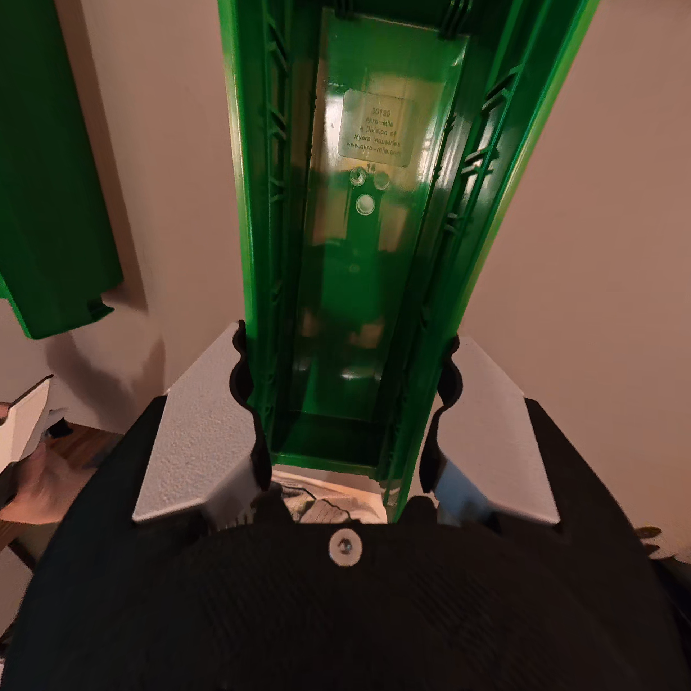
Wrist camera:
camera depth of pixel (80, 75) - 20 centimetres.
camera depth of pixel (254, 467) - 7 centimetres.
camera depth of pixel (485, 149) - 11 centimetres.
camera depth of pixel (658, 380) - 28 centimetres.
